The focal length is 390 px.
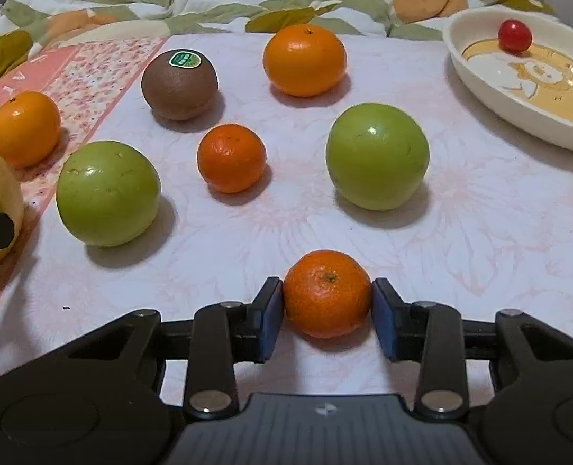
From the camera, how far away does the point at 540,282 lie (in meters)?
0.17

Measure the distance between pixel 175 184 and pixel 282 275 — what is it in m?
0.09

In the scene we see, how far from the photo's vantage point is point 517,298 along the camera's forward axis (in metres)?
0.17

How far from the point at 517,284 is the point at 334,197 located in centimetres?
10.7

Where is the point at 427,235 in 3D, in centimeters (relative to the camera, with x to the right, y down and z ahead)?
(7.1, 0.2, 19.2)

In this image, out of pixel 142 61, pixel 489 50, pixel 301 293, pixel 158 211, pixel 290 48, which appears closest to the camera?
pixel 301 293

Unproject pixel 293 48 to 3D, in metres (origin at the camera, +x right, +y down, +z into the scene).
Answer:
(0.003, -0.122, 0.242)

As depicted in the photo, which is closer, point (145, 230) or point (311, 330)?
point (311, 330)

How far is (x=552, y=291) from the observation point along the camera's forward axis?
164mm

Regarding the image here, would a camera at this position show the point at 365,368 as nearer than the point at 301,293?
No

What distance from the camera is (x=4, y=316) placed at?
17.7 cm

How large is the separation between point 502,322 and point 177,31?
2.655 ft

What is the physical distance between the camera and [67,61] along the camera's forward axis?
347 millimetres

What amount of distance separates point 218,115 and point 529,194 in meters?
0.21

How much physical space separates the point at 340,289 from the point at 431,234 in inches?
3.33

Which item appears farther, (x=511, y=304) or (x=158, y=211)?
(x=158, y=211)

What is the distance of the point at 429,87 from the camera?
0.888 feet

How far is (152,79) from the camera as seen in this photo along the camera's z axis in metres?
0.24

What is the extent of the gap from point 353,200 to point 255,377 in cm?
9.7

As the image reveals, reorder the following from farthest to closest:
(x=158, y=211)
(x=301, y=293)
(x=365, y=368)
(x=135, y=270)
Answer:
(x=158, y=211) → (x=135, y=270) → (x=365, y=368) → (x=301, y=293)

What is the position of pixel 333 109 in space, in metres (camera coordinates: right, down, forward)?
(0.031, -0.084, 0.259)

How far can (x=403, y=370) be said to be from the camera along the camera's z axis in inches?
6.00

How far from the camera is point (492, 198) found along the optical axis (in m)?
0.20
